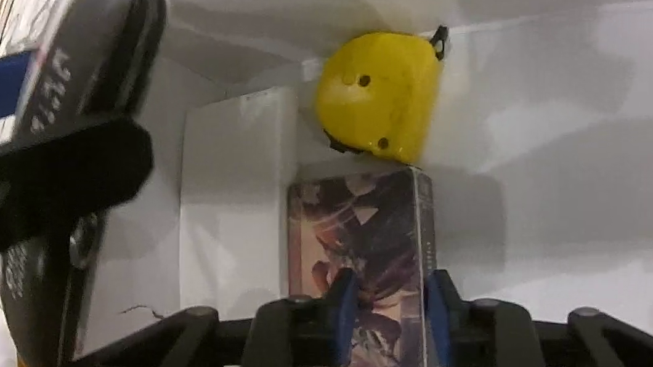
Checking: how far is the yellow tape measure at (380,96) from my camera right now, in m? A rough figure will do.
About 0.19 metres.

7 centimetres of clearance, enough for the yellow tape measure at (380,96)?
yes

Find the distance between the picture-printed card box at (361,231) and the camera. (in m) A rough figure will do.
Estimated at 0.17 metres.

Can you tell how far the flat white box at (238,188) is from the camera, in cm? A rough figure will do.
It's roughly 19 centimetres from the lens.

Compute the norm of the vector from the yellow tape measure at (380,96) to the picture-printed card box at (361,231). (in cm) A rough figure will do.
They're about 6 centimetres apart.

